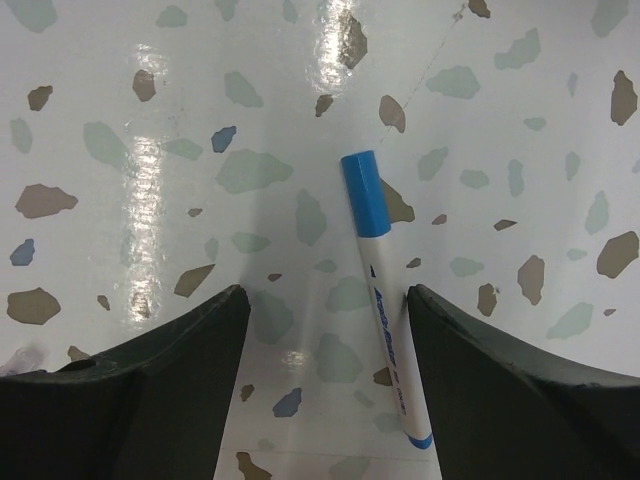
In which direction and by how much should the end effector translate sideways to align with the thin white blue-capped pen? Measure in meters.
0.024 right
Need depth of the thin white blue-capped pen from the camera. Measure in meters. Digits only.
0.157
